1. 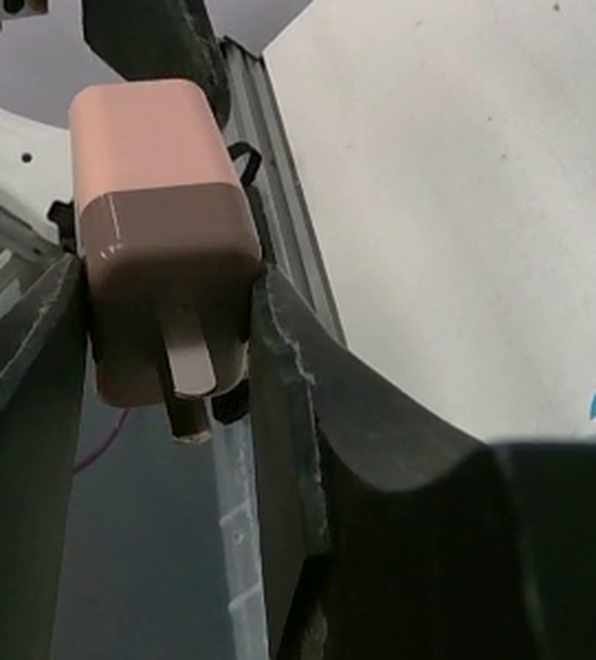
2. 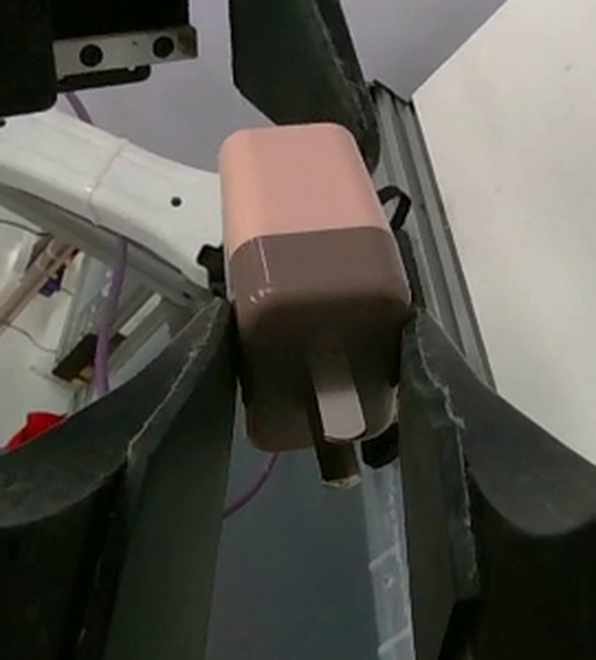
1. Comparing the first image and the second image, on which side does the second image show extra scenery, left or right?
left
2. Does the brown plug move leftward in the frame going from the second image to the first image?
yes
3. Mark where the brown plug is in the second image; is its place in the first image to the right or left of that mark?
left
